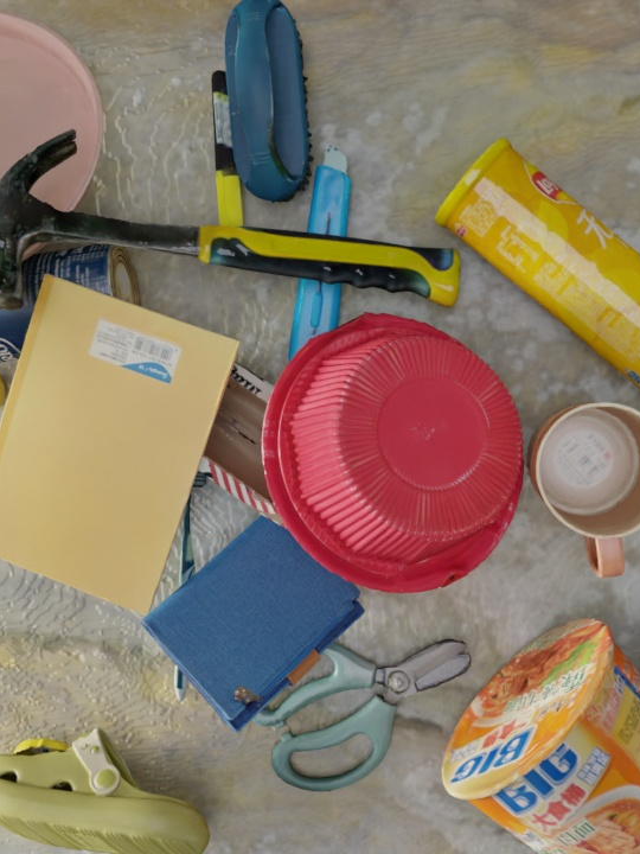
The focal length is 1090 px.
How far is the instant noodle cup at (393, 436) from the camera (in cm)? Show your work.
Endpoints: (388, 313), (388, 592)
Actual span ≈ 18.4 cm
Span in the image = 592 − 313 = 279 px
Distance from the camera = focal length × actual span ÷ span in the image = 1090 × 18.4 ÷ 279 = 71.9 cm
